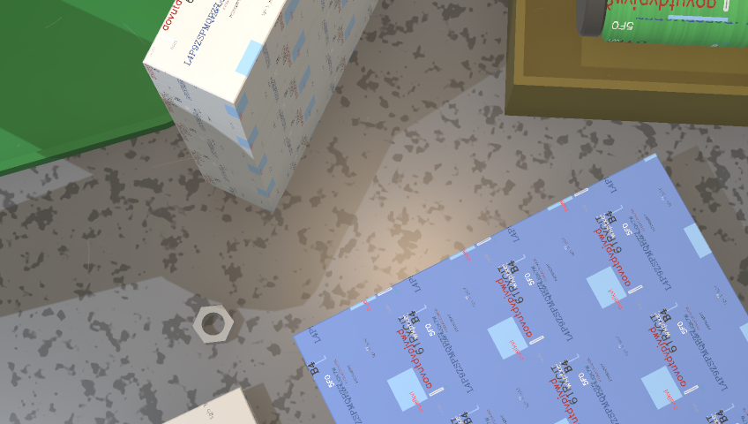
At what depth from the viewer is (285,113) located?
0.893 metres

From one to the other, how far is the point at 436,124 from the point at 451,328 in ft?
0.550

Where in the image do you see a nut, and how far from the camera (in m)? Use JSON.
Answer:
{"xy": [201, 321], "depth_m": 0.984}

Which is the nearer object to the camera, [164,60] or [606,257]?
[164,60]

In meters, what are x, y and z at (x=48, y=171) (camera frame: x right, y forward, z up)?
(-0.239, 1.022, 0.029)

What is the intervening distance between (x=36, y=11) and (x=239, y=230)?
0.750ft

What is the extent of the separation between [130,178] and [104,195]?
0.073 feet

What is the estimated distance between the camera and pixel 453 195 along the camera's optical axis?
3.334 feet

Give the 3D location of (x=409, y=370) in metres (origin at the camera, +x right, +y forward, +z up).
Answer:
(0.024, 0.935, -0.106)

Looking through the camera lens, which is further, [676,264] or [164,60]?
[676,264]

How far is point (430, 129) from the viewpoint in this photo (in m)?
1.027

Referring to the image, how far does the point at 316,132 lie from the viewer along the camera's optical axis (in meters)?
1.027

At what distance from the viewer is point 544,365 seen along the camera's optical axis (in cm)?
93.5

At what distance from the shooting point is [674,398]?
930 mm

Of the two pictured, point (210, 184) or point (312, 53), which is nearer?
point (312, 53)

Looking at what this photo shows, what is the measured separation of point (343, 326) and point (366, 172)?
133 millimetres

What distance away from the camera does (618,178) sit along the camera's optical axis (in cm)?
96.3

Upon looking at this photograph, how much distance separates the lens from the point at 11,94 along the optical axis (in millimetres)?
1032
